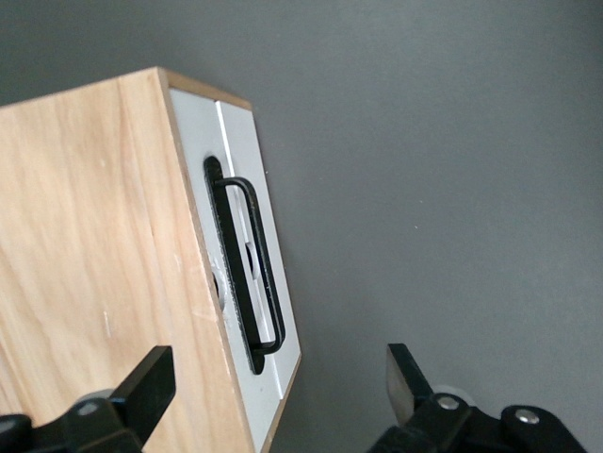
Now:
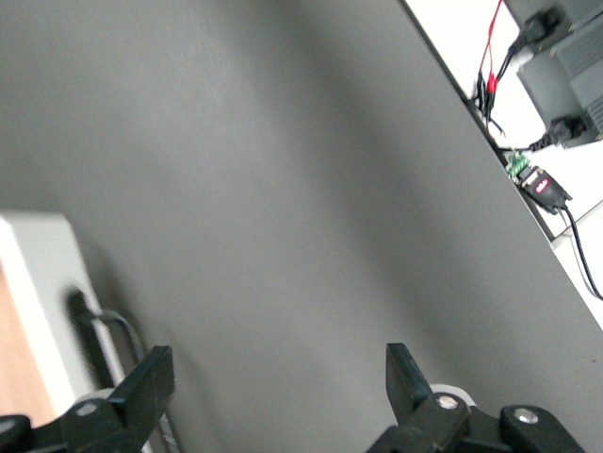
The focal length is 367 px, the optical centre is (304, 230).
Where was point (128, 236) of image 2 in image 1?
[395, 98]
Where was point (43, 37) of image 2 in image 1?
out of view
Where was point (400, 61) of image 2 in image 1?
out of view
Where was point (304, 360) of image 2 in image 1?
[548, 234]
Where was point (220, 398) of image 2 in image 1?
[458, 257]
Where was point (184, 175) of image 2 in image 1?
[456, 37]
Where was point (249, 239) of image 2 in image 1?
[512, 106]
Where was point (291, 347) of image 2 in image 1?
[536, 219]
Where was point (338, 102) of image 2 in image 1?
out of view
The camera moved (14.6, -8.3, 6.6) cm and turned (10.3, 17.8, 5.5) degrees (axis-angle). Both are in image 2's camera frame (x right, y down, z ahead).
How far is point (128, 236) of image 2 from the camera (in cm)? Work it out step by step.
Same point in image 1: (395, 98)
Lens distortion: small
Without the rotation = (395, 98) rotated by (-10.3, -17.8, -5.5) degrees = (268, 169)
Parallax in x = 268 - 128 = 140 px
Pixels from centre = 268 - 304 = -36 px
Depth = (focal length × move right - pixels from centre × move ahead) / parallax = (367 × 14.6 - (-36) × 6.6) / 140 = (5358.2 - (-237.6)) / 140 = 5595.8 / 140 = 40.0 cm
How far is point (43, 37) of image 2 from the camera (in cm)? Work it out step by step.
Same point in image 1: out of view, so can't triangulate
Estimated depth ≈ 37.3 cm
